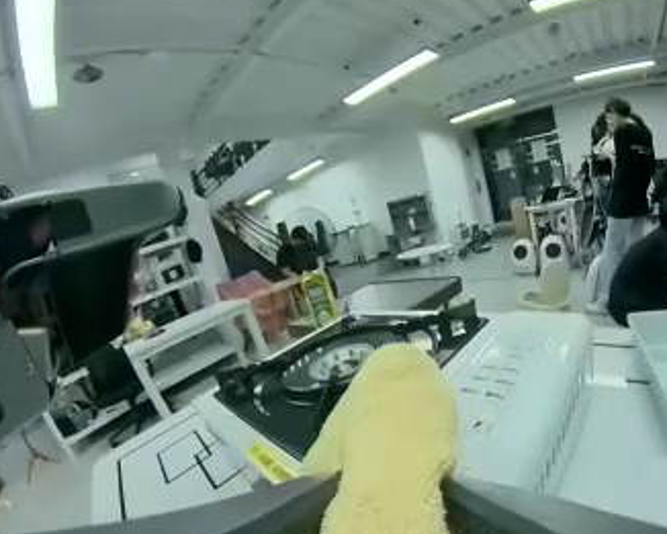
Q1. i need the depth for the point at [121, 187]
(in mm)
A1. 157 mm

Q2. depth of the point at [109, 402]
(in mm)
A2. 2070 mm

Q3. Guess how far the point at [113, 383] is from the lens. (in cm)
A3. 227.1 cm

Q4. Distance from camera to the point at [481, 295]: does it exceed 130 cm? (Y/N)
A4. Y

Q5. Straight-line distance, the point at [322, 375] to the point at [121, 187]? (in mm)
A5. 213 mm

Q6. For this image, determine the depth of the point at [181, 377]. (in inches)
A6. 118.1 in

